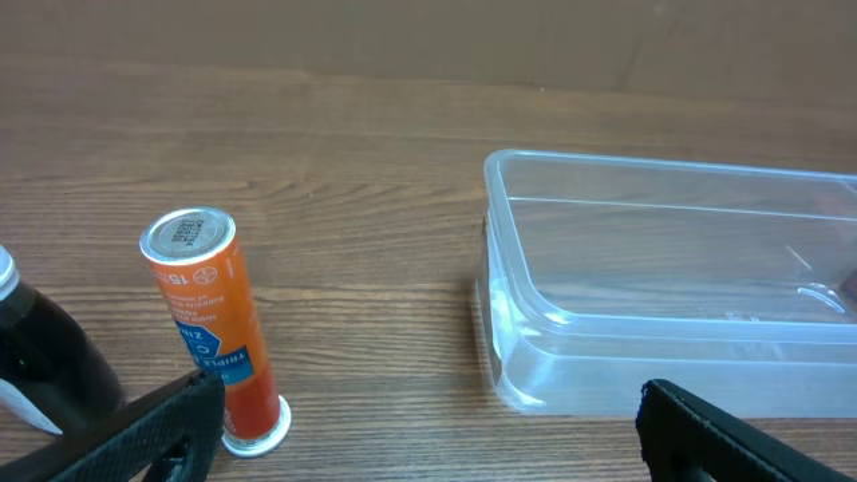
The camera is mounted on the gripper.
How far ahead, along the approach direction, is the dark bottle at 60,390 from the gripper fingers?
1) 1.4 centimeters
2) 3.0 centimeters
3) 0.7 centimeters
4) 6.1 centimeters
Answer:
4)
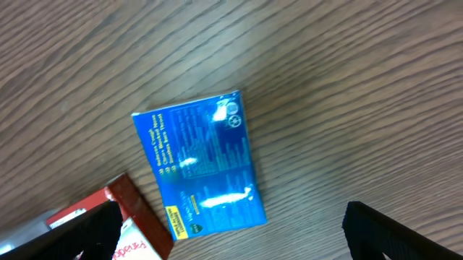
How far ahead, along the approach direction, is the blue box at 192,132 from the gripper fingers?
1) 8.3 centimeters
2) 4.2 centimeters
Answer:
1)
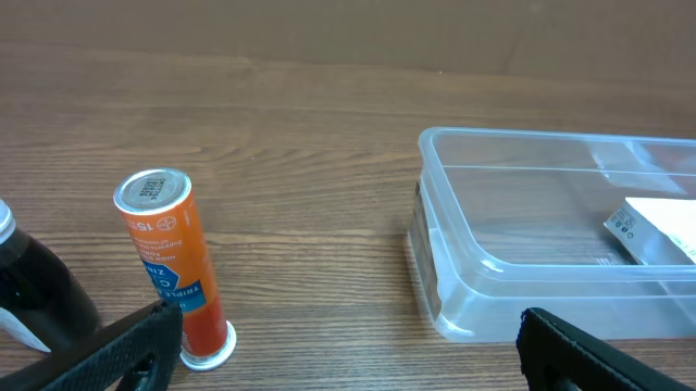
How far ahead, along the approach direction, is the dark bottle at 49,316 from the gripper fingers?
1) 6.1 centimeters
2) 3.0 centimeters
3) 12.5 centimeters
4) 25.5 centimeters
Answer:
1)
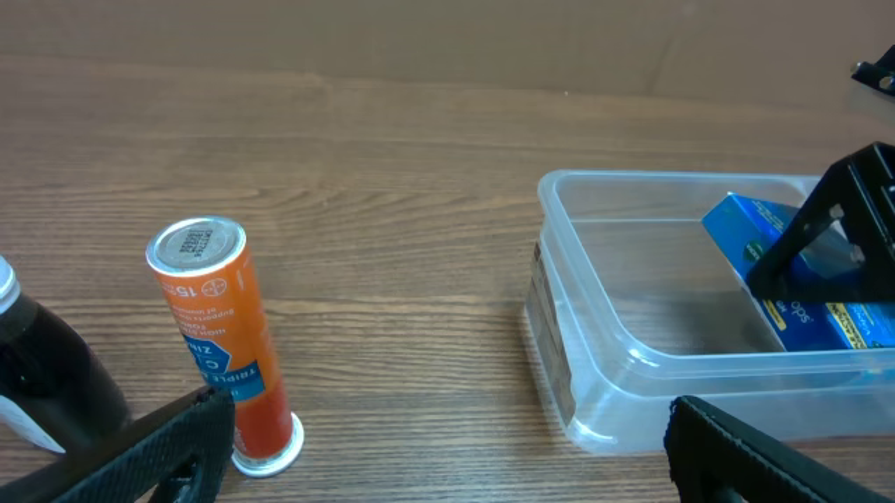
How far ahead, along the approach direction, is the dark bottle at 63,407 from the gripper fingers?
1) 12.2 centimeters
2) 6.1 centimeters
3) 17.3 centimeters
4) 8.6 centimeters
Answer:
2)
